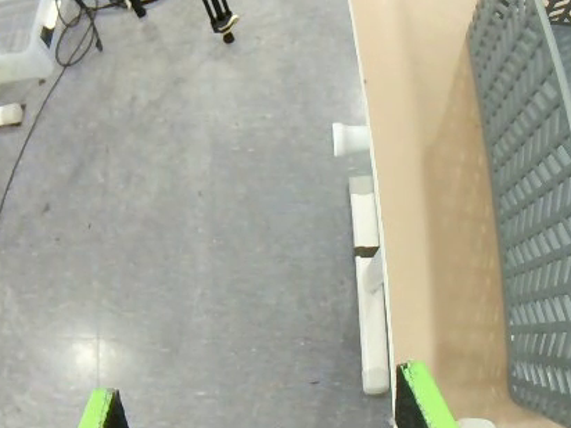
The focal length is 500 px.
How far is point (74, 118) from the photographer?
51.86 inches

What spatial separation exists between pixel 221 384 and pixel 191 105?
0.72 metres

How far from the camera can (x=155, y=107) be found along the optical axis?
1306mm

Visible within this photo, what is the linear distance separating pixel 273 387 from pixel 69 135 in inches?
34.35

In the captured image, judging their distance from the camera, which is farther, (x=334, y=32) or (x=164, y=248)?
(x=334, y=32)

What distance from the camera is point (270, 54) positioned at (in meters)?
1.32

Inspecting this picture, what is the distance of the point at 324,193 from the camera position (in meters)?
1.22

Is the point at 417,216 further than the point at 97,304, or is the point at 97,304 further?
the point at 97,304

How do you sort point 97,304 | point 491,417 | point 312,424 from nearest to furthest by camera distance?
point 491,417 < point 312,424 < point 97,304

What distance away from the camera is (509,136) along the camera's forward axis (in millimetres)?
278

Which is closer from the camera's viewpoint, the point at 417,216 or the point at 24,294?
the point at 417,216

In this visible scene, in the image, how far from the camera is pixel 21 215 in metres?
1.26

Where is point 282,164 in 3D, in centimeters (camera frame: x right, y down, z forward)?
(-0.8, -12.4, 124.4)

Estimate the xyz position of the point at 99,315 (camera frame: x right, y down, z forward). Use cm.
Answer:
(-46.8, 25.1, 118.2)

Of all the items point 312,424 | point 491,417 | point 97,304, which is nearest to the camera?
point 491,417

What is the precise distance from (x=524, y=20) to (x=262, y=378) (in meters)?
1.04

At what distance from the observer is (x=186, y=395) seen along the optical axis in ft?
3.70

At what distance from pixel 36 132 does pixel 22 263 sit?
0.38 meters

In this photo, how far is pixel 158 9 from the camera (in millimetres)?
1388

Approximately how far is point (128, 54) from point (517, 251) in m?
1.32

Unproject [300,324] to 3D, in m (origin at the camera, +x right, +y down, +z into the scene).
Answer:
(0.035, 0.259, 1.153)

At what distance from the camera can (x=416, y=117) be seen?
33.3cm

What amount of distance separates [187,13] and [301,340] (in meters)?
0.97
